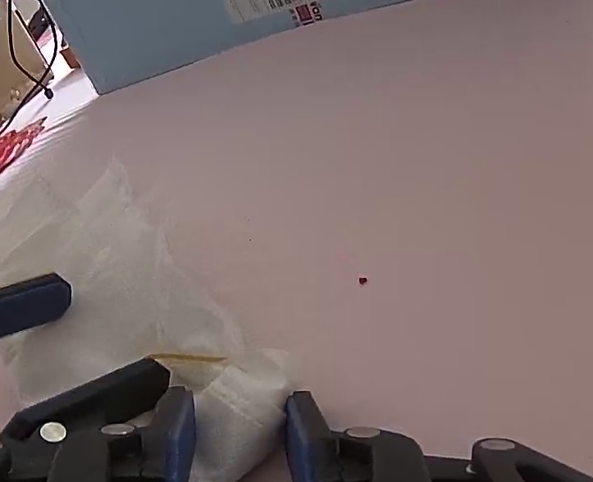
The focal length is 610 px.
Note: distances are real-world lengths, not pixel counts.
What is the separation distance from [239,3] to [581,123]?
335mm

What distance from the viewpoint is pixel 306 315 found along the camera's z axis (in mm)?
205

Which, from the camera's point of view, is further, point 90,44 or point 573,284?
point 90,44

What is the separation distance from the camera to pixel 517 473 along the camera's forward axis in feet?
0.259

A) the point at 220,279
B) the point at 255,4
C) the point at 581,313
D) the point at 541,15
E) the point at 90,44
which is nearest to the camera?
the point at 581,313

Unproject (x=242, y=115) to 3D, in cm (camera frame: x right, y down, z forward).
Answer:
(-3.3, -7.8, 37.7)

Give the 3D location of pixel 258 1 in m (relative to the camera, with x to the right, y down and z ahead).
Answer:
(-0.028, -0.197, 0.476)

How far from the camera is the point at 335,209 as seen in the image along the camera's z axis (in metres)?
0.251

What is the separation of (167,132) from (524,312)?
0.300 meters

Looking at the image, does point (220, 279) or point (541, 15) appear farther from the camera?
point (541, 15)

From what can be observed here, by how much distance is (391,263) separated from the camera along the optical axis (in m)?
0.210

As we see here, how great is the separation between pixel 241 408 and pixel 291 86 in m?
0.287

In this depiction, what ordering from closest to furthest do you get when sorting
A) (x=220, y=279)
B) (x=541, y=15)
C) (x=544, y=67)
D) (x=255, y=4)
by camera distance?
1. (x=220, y=279)
2. (x=544, y=67)
3. (x=541, y=15)
4. (x=255, y=4)

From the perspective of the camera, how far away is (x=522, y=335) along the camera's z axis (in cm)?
16.2

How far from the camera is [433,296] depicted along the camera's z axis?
0.189 metres

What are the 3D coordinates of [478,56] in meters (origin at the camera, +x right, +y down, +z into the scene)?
(0.100, -0.101, 0.315)

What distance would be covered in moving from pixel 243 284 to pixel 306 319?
0.040m

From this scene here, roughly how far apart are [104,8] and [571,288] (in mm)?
487

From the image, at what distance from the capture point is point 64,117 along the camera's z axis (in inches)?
22.93

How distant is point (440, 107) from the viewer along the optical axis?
0.932ft

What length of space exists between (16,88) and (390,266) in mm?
710

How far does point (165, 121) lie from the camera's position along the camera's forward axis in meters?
0.431

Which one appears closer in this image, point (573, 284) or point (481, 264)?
point (573, 284)
